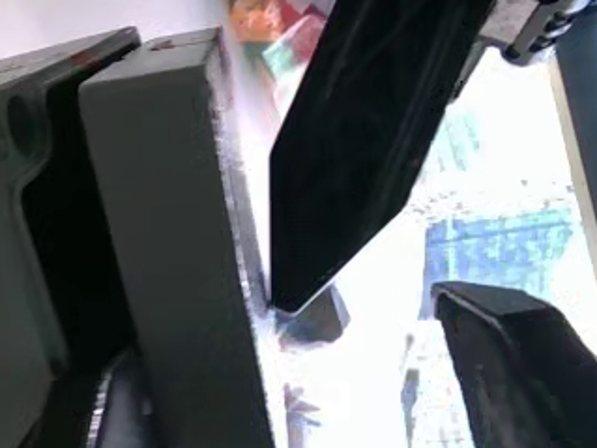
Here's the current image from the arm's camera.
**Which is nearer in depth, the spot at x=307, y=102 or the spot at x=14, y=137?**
The spot at x=14, y=137.

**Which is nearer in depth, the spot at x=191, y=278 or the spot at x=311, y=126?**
The spot at x=191, y=278.

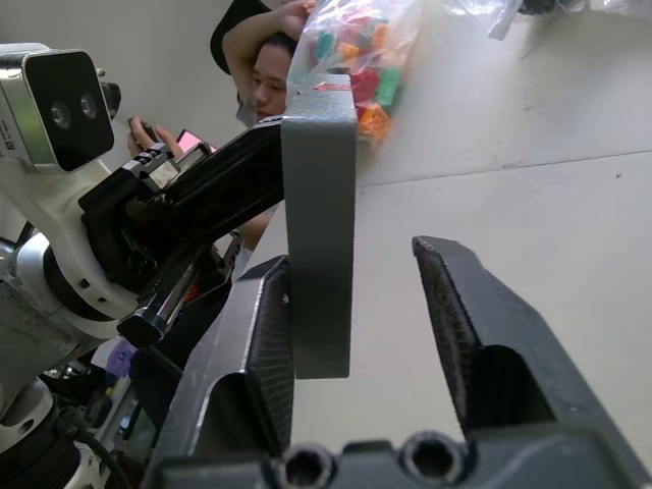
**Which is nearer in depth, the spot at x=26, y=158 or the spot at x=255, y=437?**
The spot at x=255, y=437.

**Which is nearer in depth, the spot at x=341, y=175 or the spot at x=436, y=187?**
The spot at x=341, y=175.

